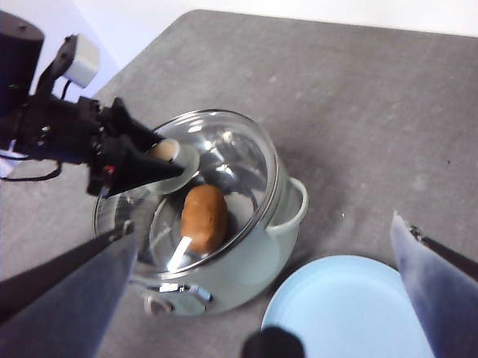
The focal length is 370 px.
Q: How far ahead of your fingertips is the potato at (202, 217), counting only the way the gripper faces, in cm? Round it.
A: 29 centimeters more.
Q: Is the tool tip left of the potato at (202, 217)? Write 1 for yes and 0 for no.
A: 0
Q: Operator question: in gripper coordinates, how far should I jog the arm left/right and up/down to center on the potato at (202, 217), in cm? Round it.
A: Move 8 centimeters left and 16 centimeters down.
